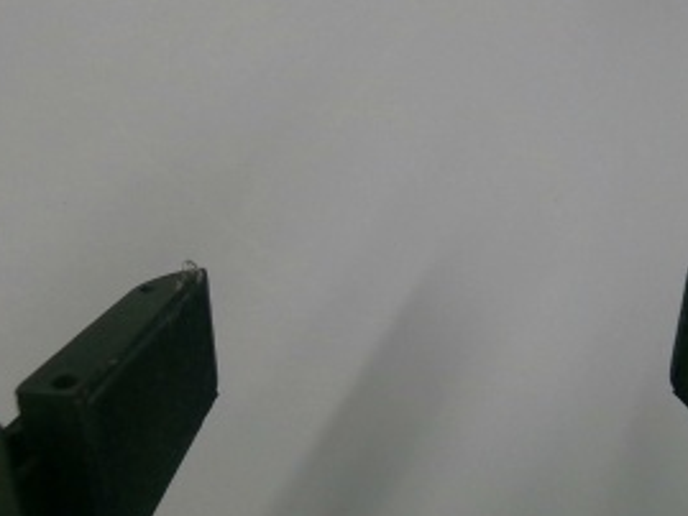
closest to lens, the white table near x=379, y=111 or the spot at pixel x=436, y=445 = The spot at pixel x=436, y=445.
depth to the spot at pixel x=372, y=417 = 16 cm.
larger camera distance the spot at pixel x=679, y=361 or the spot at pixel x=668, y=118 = The spot at pixel x=668, y=118.
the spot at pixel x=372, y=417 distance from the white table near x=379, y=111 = 11 cm.
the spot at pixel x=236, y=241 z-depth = 19 cm.
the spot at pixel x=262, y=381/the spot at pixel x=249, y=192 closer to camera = The spot at pixel x=262, y=381.
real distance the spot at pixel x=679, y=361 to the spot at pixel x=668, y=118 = 14 cm.
